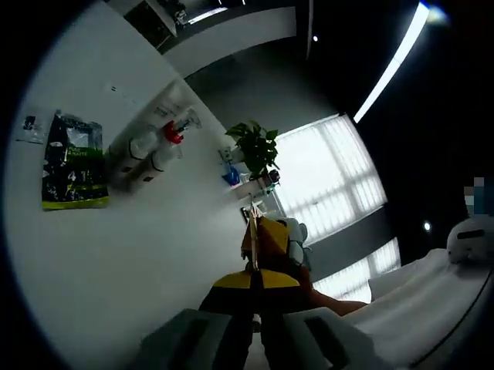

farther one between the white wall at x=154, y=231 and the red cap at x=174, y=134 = white wall
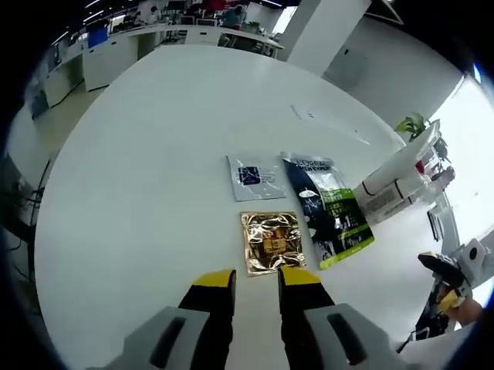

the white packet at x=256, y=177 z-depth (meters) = 0.19
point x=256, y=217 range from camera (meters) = 0.16
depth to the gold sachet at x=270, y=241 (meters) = 0.16
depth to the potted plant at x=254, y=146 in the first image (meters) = 0.96
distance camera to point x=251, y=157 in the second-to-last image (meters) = 0.96
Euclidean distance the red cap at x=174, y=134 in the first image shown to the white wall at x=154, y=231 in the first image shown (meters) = 0.17
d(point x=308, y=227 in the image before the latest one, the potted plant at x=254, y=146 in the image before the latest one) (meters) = 1.81
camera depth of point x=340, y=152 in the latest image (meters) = 0.29
